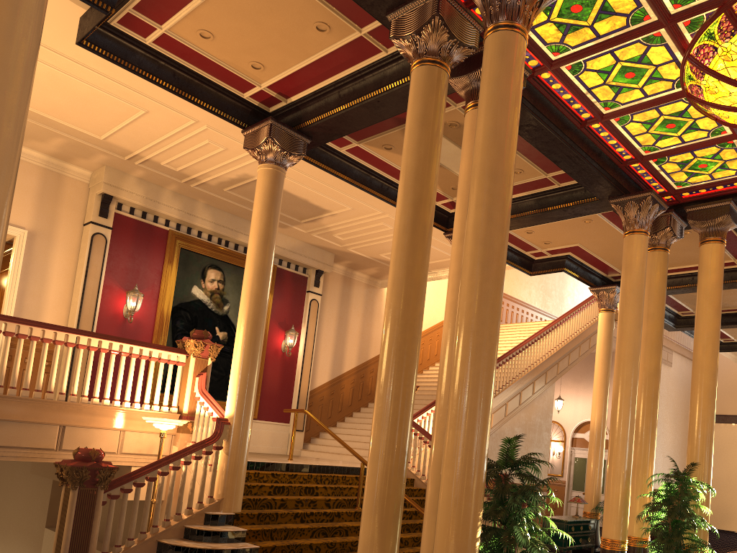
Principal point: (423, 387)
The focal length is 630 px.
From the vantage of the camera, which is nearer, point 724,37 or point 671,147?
point 724,37

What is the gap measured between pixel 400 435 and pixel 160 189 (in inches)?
349

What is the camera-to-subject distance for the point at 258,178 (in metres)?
8.16

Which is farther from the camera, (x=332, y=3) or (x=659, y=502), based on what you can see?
(x=659, y=502)

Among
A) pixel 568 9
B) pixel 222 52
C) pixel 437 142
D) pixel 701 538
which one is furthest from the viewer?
pixel 701 538

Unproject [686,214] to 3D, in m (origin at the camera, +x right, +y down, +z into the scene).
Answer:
(4.23, -2.74, 9.92)

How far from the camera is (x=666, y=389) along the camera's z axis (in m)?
22.3

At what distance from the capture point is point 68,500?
6.41 metres

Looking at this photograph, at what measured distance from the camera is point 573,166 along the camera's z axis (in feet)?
27.8

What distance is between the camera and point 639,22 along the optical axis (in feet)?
19.8

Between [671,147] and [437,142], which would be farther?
[671,147]

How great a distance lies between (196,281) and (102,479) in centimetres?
692

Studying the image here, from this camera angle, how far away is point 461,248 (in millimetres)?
6096

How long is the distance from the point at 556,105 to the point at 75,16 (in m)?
5.55

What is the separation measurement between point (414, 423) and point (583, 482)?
11.0 m

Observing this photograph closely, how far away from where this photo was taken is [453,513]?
15.4ft

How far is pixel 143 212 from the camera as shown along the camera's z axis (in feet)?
38.7

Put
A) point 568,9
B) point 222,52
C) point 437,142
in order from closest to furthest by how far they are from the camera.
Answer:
1. point 437,142
2. point 568,9
3. point 222,52

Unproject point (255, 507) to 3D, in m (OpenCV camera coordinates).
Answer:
(-2.11, 1.58, 8.23)

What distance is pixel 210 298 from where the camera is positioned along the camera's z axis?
1282 centimetres

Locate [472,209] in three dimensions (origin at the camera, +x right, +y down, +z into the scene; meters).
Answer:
(0.42, -1.42, 4.98)

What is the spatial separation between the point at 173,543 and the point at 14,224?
6.94 meters

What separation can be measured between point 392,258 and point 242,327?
313 cm
